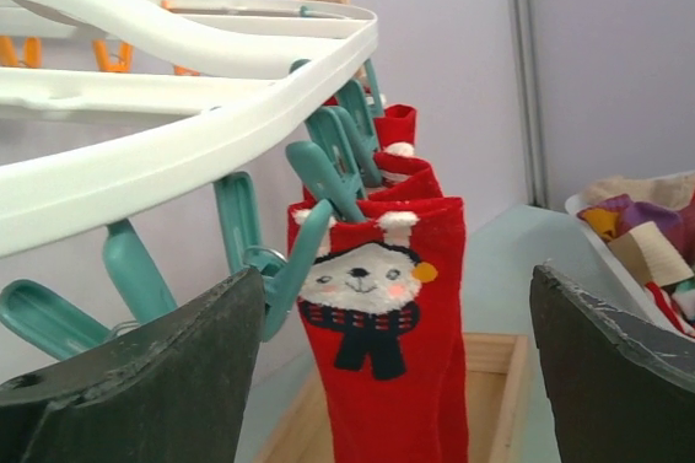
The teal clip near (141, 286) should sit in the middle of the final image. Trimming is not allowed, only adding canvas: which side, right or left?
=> Left
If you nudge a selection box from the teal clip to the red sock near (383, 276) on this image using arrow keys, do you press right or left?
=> Right
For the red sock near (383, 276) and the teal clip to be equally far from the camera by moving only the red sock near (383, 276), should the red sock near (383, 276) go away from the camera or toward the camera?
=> Toward the camera
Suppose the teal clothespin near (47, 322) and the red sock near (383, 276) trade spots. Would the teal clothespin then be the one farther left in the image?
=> No
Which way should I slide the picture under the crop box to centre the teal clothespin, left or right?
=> Right
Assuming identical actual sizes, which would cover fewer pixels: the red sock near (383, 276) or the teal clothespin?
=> The red sock
